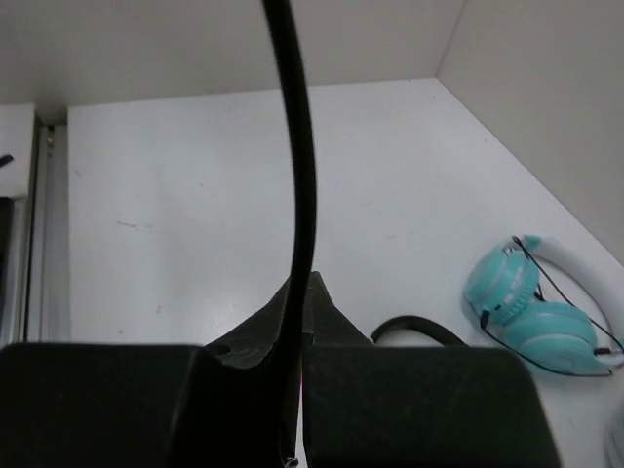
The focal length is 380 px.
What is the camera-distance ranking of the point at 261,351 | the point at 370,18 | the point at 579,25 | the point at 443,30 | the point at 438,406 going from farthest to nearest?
the point at 443,30, the point at 370,18, the point at 579,25, the point at 261,351, the point at 438,406

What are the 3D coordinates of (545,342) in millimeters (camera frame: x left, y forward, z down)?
(-221, 372, 109)

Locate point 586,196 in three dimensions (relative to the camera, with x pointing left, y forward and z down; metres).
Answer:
(-0.400, 0.570, -0.052)

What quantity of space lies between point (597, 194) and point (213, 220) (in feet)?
1.798

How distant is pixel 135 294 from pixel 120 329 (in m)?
0.039

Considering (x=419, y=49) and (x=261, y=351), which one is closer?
(x=261, y=351)

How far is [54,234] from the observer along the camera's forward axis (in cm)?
44.5

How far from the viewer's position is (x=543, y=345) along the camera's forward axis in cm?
37.3

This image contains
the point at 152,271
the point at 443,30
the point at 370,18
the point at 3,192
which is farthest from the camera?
the point at 443,30

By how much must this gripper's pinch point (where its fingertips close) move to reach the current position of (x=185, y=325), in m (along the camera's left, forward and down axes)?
(0.133, 0.244, 0.078)

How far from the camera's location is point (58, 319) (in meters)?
0.382

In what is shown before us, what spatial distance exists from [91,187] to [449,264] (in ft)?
1.554

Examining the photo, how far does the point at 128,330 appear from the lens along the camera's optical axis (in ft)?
1.252

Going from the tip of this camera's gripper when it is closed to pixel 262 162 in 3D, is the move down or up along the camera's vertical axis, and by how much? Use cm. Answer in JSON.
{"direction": "up", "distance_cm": 12.1}

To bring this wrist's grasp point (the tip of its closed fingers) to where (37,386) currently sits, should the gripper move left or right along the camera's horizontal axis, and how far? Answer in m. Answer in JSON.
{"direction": "left", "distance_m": 0.018}

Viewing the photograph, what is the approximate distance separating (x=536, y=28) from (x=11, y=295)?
0.778 meters

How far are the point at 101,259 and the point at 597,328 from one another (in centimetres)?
58.8

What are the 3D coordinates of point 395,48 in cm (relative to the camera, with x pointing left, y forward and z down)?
(-14.3, 72.6, -34.9)

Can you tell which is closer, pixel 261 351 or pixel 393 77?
pixel 261 351

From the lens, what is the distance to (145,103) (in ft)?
2.005

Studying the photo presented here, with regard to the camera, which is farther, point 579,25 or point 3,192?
point 579,25

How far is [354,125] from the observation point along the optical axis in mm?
659

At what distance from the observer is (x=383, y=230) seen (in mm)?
515

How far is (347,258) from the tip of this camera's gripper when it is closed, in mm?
331

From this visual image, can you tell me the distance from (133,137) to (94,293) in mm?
261

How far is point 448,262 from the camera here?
0.497 metres

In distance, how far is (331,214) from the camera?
52.0cm
